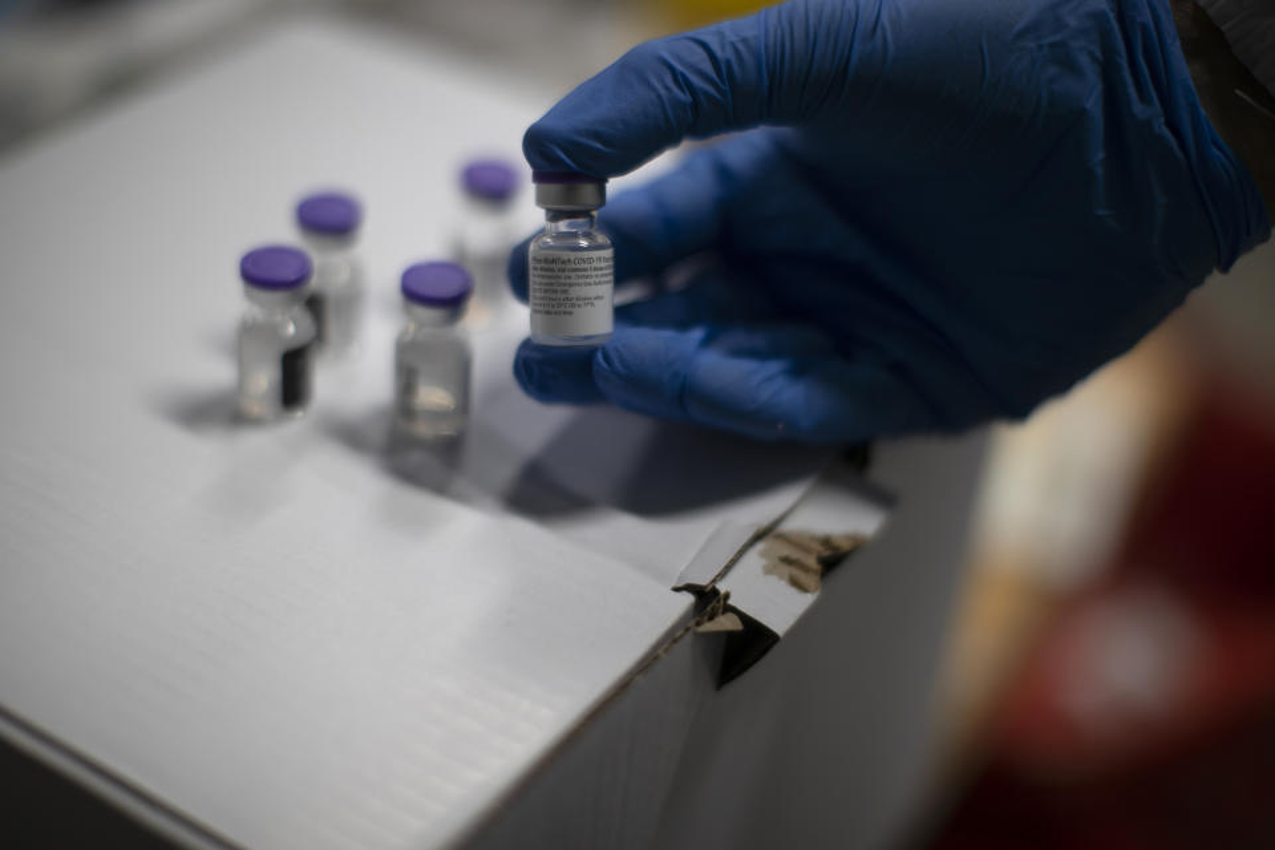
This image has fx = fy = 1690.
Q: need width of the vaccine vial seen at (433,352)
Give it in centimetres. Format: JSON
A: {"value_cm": 1.6}
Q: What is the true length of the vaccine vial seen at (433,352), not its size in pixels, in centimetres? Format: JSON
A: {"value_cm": 3.7}
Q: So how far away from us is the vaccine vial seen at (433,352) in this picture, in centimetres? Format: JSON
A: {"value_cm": 35.8}
